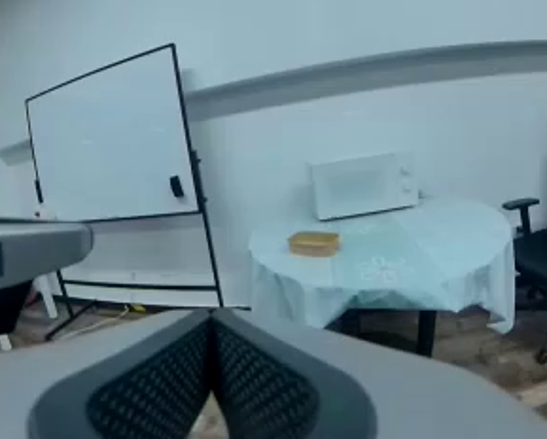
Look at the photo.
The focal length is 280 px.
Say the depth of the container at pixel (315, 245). 93.3 cm, roughly.
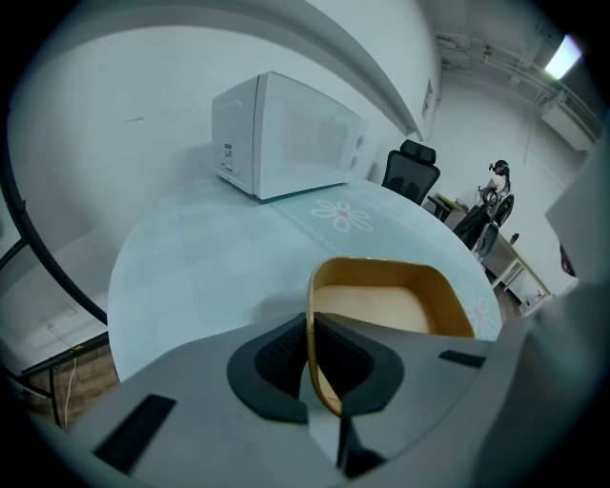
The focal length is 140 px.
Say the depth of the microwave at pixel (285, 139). 24.8 cm, roughly.
